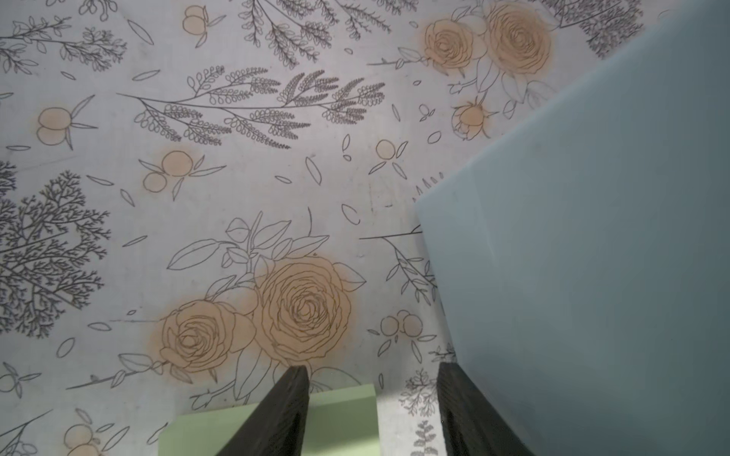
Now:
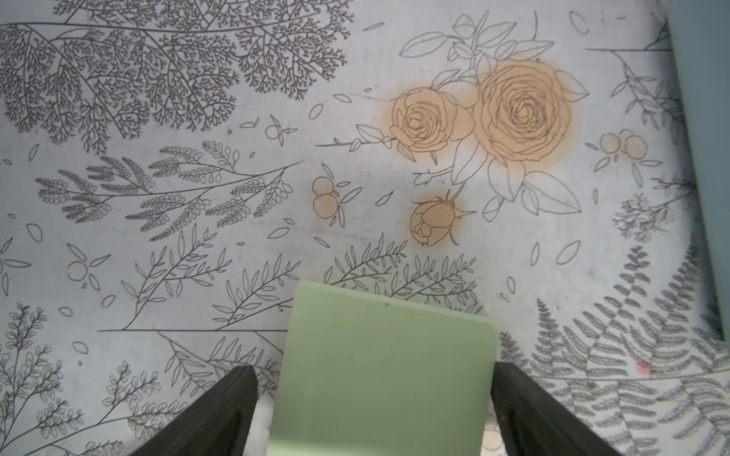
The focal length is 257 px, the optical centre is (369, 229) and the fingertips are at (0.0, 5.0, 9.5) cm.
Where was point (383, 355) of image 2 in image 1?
out of view
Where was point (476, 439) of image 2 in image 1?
out of view
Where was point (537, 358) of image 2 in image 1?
out of view
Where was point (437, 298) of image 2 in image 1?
out of view
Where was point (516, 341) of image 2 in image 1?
out of view
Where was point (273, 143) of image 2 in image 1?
[8, 397]
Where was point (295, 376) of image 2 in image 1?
out of view
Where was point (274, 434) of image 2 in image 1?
out of view
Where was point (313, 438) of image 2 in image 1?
out of view
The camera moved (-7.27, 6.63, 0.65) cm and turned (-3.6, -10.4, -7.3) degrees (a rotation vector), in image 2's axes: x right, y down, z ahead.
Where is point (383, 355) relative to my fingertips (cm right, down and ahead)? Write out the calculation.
Same point in image 1: out of view, so can't triangulate
Estimated depth ~ 8.6 cm
Right of the camera ~ 0.5 cm
Down from the camera ~ 4.0 cm
Offset = (right, down, depth) - fingertips = (0.5, 4.0, 8.6) - (0.0, 5.0, 9.5) = (0.5, -1.0, -0.9) cm
Between the fingers? maybe
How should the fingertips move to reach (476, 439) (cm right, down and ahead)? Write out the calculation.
Same point in image 1: out of view, so can't triangulate
Estimated depth ~ 8.6 cm
Right of the camera ~ 3.6 cm
Down from the camera ~ 6.6 cm
Offset = (right, down, depth) - fingertips = (3.6, 6.6, 8.6) - (0.0, 5.0, 9.5) = (3.6, 1.6, -0.9) cm
Between the fingers? maybe
